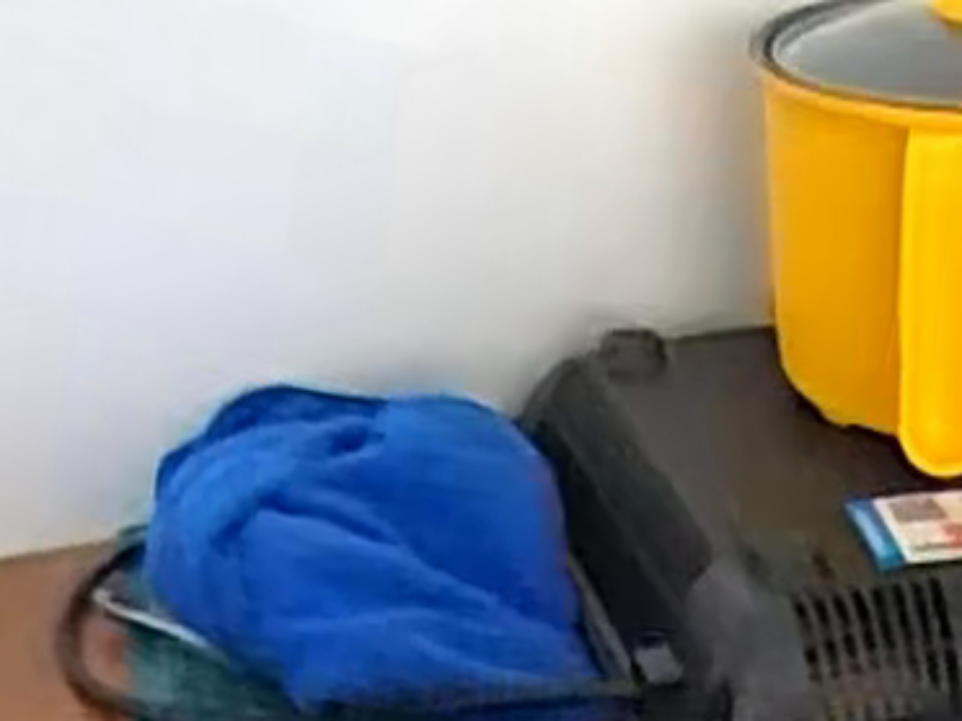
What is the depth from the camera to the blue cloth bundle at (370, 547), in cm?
65.7
